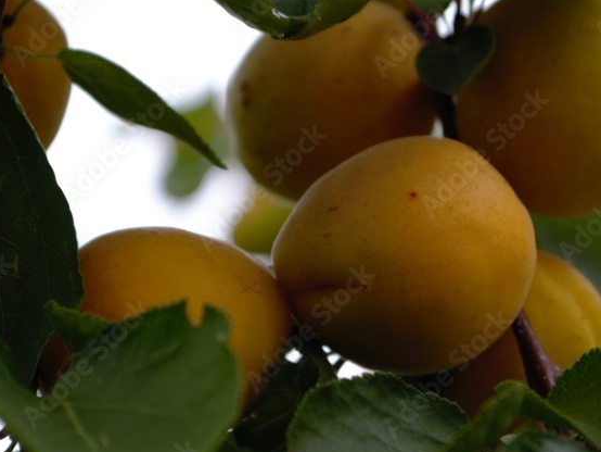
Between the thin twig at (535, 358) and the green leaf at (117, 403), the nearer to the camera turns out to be the green leaf.
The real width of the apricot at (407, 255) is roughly 2 inches.
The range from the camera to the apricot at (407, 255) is 12 inches.
